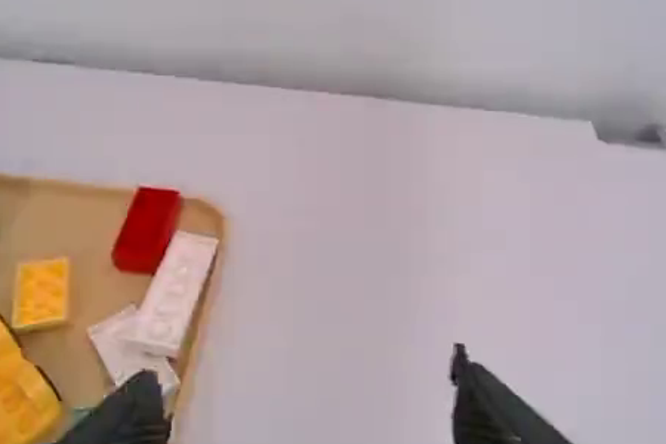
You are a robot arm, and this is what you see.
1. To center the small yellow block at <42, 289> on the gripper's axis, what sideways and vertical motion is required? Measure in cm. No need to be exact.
Shift 17 cm left and 15 cm down.
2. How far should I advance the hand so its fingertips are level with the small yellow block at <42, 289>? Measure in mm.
The small yellow block at <42, 289>: 239 mm.
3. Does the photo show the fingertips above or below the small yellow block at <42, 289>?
The fingertips appear below the small yellow block at <42, 289> in the photo.
